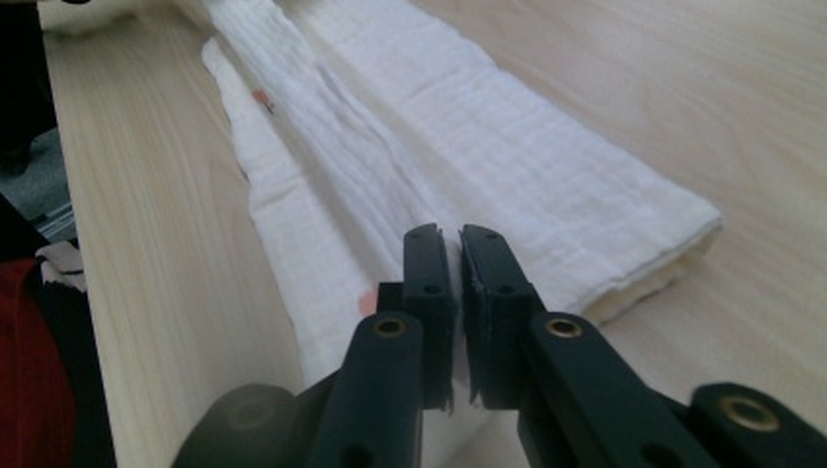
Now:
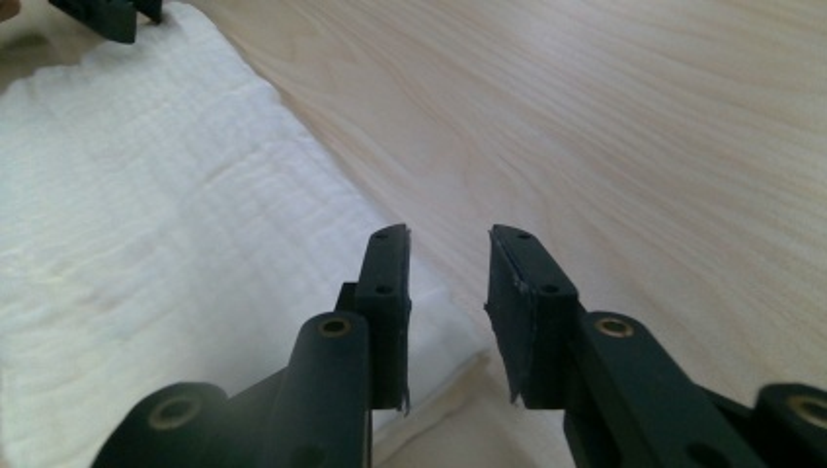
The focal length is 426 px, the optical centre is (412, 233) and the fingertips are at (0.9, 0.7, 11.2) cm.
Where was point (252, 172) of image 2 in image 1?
[455, 89]
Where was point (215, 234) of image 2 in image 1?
[429, 137]
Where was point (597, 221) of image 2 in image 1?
[787, 145]
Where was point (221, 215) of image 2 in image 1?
[431, 122]
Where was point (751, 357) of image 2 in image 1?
out of view
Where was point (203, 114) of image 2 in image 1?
[395, 46]
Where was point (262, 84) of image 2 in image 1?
[444, 24]
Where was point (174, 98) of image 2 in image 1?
[362, 34]
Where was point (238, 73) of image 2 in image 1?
[419, 14]
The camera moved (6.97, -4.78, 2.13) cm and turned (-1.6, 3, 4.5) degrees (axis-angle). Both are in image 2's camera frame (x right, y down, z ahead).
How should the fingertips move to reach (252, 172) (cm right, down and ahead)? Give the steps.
In image 1: (455, 89)
Lens distortion: small
Without the rotation = (455, 89) rotated by (1.6, -3, -4.5) degrees = (421, 74)
Disparity in x = 421 - 252 = 169 px
Pixels from centre = 421 - 412 = 9 px
Depth = (focal length * move right - pixels from centre * move ahead) / disparity = (426 * 6.97 - 9 * 2.13) / 169 = (2969.22 - 19.17) / 169 = 2950.05 / 169 = 17.5 cm
Right of the camera = (x - centre x) * depth / focal length = (252 - 412) * 17.5 / 426 = -6.6 cm
Down from the camera = (y - centre y) * depth / focal length = (172 - 233) * 17.5 / 426 = -2.5 cm
From the fingertips = (right, down, depth) - fingertips = (-6.6, -2.5, 17.5) - (0.9, 0.7, 11.2) = (-7.5, -3.2, 6.3) cm
Between the fingers? no
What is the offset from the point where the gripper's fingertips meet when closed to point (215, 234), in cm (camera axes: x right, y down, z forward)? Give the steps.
In image 1: (429, 137)
Lens distortion: small
Without the rotation = (429, 137) rotated by (1.6, -3, -4.5) degrees = (399, 124)
Disparity in x = 399 - 215 = 184 px
Pixels from centre = 399 - 412 = -13 px
Depth = (focal length * move right - pixels from centre * move ahead) / disparity = (426 * 6.97 - (-13) * 2.13) / 184 = (2969.22 - (-27.69)) / 184 = 2996.91 / 184 = 16.3 cm
Right of the camera = (x - centre x) * depth / focal length = (215 - 412) * 16.3 / 426 = -7.5 cm
Down from the camera = (y - centre y) * depth / focal length = (234 - 233) * 16.3 / 426 = 0.0 cm
From the fingertips = (right, down, depth) - fingertips = (-7.5, 0.0, 16.3) - (0.9, 0.7, 11.2) = (-8.4, -0.7, 5.1) cm
Between the fingers? no
